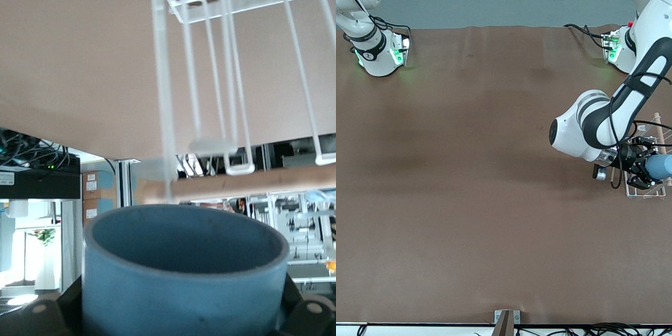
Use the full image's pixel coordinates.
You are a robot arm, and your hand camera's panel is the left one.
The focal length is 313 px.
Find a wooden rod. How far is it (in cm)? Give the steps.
Location: (309, 180)
Edge pixels: (316, 165), (318, 188)
Size in the image = √((318 - 316)² + (188 - 165)²) = 23 px
Real size ≈ 1.3 cm
Depth = focal length · real size / size in the image = 313 · 1.3 / 23 = 17.7 cm
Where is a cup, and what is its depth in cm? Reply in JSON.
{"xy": [185, 280], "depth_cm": 8.1}
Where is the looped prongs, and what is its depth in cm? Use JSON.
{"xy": [297, 50], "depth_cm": 36.8}
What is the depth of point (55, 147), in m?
0.746
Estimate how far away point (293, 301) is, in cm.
11.7
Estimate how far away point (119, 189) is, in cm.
96.8
